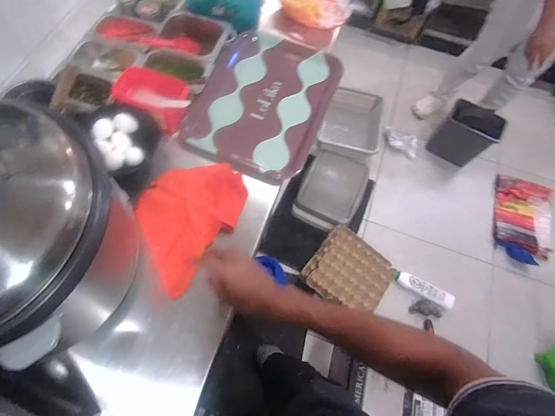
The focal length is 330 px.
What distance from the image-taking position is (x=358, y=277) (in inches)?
53.52

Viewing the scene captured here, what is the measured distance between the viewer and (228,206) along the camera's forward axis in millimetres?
653

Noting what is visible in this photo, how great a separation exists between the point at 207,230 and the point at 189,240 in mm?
42

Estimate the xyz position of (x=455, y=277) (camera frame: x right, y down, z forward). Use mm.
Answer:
(818, 326, 1610)

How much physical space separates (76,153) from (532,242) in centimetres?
188.6

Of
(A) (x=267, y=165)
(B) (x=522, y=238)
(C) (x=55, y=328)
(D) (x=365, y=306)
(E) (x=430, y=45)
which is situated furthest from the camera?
(E) (x=430, y=45)

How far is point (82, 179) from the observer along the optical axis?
1.369ft

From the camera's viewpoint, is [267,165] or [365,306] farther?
[365,306]

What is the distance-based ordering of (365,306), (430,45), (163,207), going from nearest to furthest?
(163,207), (365,306), (430,45)

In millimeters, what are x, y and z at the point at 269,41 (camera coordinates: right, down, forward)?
(-27, -482, 942)

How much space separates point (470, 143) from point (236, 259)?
1.598 metres

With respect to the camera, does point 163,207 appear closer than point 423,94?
Yes

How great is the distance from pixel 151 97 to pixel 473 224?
158.4 centimetres

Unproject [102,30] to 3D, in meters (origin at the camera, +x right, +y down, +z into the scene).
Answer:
(-0.467, -0.472, 0.823)

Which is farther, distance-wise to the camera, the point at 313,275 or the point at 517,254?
the point at 517,254

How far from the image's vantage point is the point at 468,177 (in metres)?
1.747

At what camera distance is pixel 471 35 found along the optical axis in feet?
6.219

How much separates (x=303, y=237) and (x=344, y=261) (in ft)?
0.763

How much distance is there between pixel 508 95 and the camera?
165.2cm

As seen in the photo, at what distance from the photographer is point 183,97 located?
2.430ft

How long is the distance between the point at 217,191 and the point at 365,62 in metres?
1.867

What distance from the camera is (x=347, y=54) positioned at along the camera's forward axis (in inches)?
85.68

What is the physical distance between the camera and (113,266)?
0.660 m
